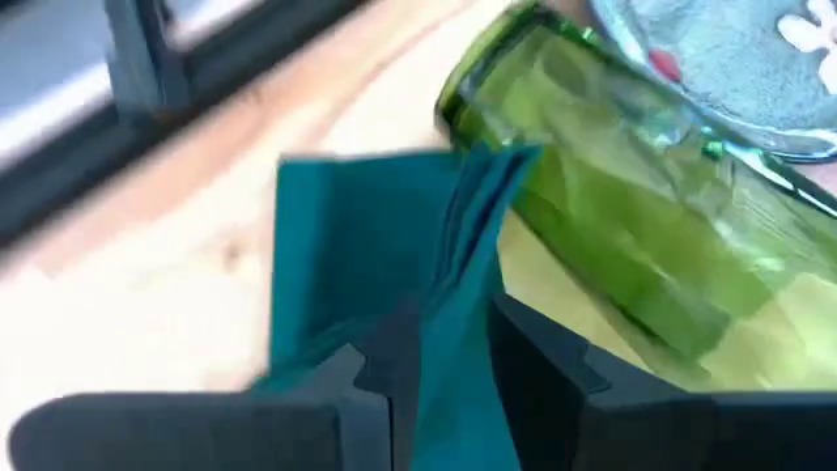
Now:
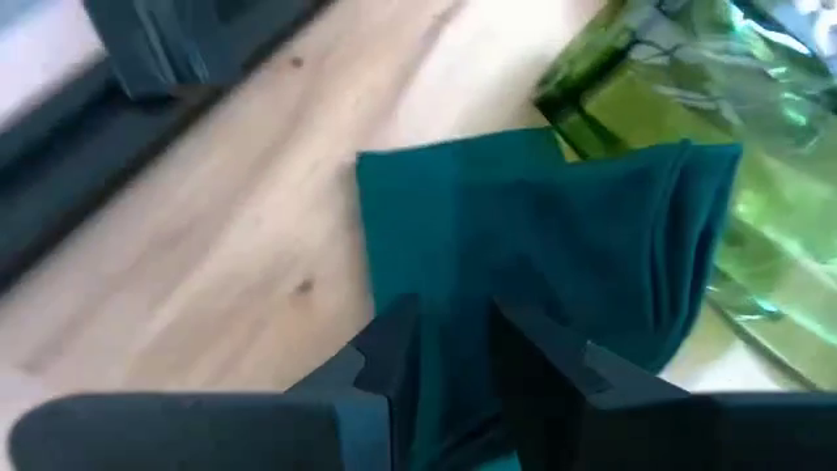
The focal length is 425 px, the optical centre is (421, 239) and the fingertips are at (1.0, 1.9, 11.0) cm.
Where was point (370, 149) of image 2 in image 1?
[298, 161]
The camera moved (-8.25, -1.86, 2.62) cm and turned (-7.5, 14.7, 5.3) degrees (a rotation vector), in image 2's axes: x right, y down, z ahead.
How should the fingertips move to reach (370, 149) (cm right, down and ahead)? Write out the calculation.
In image 1: (298, 161)
Lens distortion: small
Corrected for the turn = (298, 161) rotated by (7.5, -14.7, -5.3) degrees = (149, 107)
Shift in x = 149 - 370 = -221 px
Pixels from centre = 149 - 421 = -272 px
Depth = (focal length * move right - pixels from centre * move ahead) / shift = (425 * (-8.25) - (-272) * 2.62) / (-221) = (-3506.25 - (-712.64)) / (-221) = -2793.61 / (-221) = 12.6 cm
Right of the camera = (x - centre x) * depth / focal length = (370 - 421) * 12.6 / 425 = -1.5 cm
Down from the camera = (y - centre y) * depth / focal length = (149 - 239) * 12.6 / 425 = -2.7 cm
From the fingertips = (right, down, depth) - fingertips = (-1.5, -2.7, 12.6) - (1.0, 1.9, 11.0) = (-2.5, -4.6, 1.6) cm
If I closed now, would that point be between the fingertips? no
